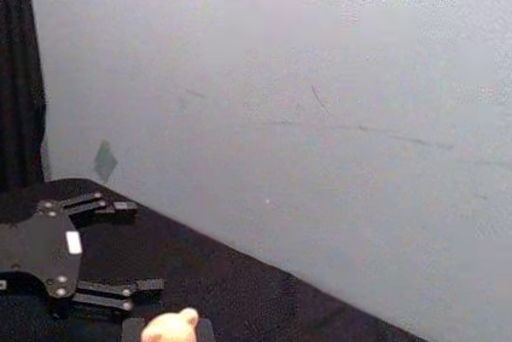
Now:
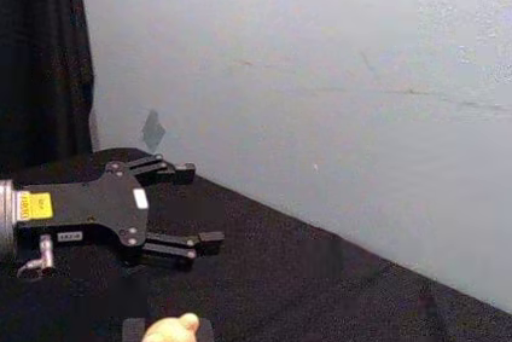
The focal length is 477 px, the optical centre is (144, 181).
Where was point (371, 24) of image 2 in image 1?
[321, 59]
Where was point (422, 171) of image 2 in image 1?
[373, 209]
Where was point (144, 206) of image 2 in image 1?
[77, 250]
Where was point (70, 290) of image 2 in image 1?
[3, 338]
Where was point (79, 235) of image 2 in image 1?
[2, 284]
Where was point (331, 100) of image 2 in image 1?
[282, 135]
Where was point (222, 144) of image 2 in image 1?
[174, 176]
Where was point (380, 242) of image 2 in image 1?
[333, 281]
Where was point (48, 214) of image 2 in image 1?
out of view
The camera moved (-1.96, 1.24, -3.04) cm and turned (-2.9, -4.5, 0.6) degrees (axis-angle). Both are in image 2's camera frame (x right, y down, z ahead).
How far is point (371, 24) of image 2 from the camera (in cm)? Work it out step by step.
Match in image 1: (321, 59)
Lens distortion: small
With the camera's turn undone = (321, 59) rotated by (2.9, 4.5, -0.6) degrees = (367, 26)
Disparity in x = 367 − 371 = -4 px, too small to triangulate
Estimated depth ≈ 46.2 cm
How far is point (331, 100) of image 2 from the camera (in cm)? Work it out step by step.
Match in image 1: (282, 135)
Lens distortion: small
With the camera's turn undone = (282, 135) rotated by (2.9, 4.5, -0.6) degrees = (324, 107)
Disparity in x = 324 − 331 = -7 px, too small to triangulate
Estimated depth ≈ 52.1 cm
